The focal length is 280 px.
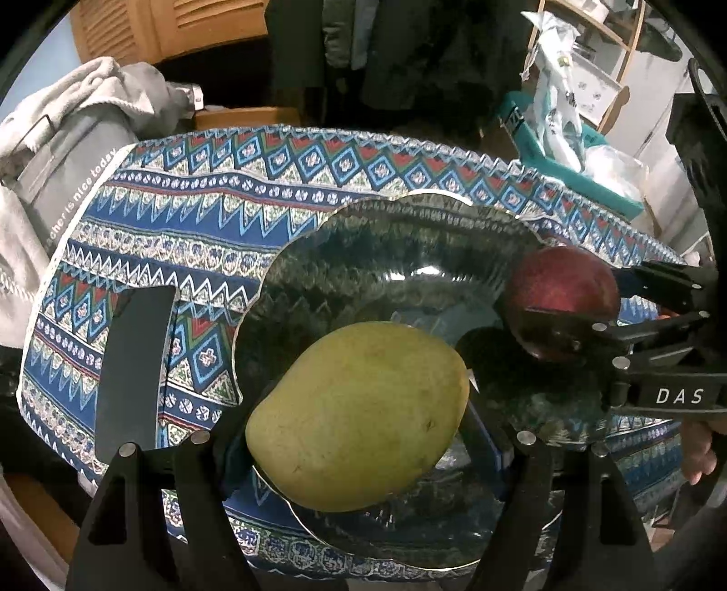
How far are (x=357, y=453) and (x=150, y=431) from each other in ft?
0.588

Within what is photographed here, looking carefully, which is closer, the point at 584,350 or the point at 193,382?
the point at 584,350

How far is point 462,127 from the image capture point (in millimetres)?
544

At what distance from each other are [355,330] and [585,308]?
0.110m

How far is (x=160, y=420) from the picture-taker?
15.3 centimetres

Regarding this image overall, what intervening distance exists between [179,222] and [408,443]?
0.271m

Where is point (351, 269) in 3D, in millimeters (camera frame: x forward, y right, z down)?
(222, -8, -30)

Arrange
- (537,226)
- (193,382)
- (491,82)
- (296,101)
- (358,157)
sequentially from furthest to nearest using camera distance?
(296,101) > (491,82) > (358,157) > (537,226) > (193,382)

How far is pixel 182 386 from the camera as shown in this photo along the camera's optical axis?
0.171 m

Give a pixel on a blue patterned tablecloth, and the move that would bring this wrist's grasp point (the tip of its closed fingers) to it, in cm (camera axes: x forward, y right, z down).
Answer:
[205, 214], offset (9.3, -14.8, -12.2)

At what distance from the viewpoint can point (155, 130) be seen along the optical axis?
40.1cm

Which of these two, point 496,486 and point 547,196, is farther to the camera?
point 547,196

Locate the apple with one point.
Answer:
[561,296]

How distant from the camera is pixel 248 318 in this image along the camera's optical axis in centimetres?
19.2

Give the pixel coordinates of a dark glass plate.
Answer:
(386, 237)

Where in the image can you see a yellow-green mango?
(359, 409)

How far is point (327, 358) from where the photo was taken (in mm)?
80

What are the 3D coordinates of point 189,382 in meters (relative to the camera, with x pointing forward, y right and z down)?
(0.173, -0.127, 0.056)

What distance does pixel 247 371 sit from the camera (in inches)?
6.79

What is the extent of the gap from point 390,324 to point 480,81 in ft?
1.807

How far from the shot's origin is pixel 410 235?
0.757 feet
